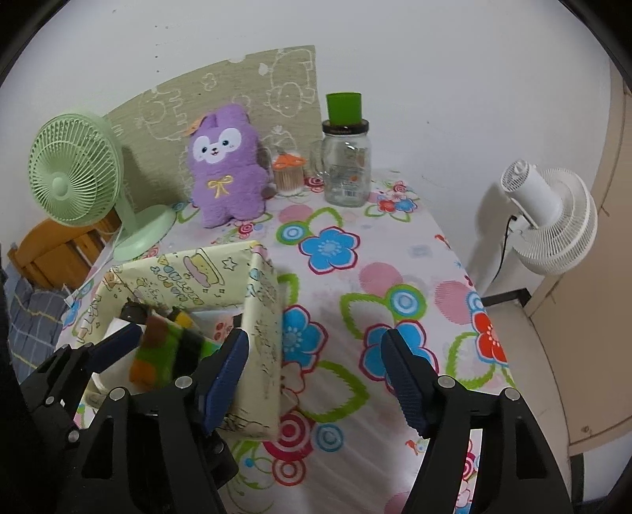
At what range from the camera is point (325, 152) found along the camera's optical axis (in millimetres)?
344

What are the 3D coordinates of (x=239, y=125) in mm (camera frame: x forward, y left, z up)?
(352, 128, 250)

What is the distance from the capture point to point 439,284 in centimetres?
27.1

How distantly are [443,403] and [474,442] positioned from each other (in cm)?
17.3

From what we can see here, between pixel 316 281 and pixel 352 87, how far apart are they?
0.368 metres

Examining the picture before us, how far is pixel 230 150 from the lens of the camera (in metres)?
0.347

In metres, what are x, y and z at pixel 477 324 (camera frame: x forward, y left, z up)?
(0.227, -0.186, -0.061)

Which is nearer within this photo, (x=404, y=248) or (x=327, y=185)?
(x=404, y=248)

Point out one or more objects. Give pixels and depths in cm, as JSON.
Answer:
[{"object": "flowered table", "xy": [395, 253], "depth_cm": 31.4}]

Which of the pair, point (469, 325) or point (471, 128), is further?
point (471, 128)

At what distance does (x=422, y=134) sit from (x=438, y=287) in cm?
35.8

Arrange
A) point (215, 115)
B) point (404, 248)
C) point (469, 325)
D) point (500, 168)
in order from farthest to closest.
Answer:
1. point (500, 168)
2. point (215, 115)
3. point (404, 248)
4. point (469, 325)

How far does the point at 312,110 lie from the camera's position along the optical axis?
391 mm

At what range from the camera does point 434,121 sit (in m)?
0.402

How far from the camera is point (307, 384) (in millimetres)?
211

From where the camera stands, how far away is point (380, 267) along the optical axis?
0.983 feet

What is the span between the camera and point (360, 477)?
14.5 cm

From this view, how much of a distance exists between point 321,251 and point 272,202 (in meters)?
0.167
